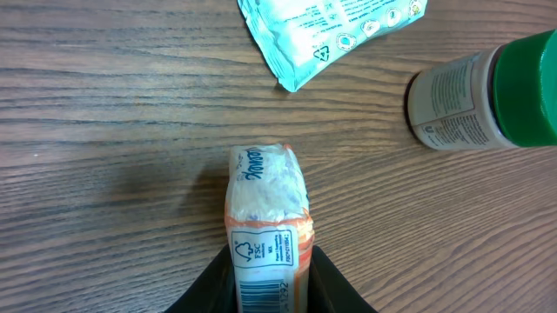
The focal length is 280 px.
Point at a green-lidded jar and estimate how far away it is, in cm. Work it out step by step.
Pixel: (482, 104)
Edge pixels: (481, 52), (485, 148)
Size in the image = √((485 - 481)² + (148 - 52)²) = 96 px
True size ≈ 6.1 cm
Depth = focal length × true size / size in the image = 280 × 6.1 / 96 = 17.8 cm
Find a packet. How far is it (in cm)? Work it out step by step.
Pixel: (267, 220)
Edge pixels: (227, 231), (312, 227)
Size in the image = √((312 - 227)² + (231 - 227)²) = 85 px
True size ≈ 2.3 cm
Depth = focal length × true size / size in the image = 280 × 2.3 / 85 = 7.6 cm
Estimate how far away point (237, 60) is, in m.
0.16
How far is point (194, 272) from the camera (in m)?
0.15
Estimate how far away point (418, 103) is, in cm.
20.7
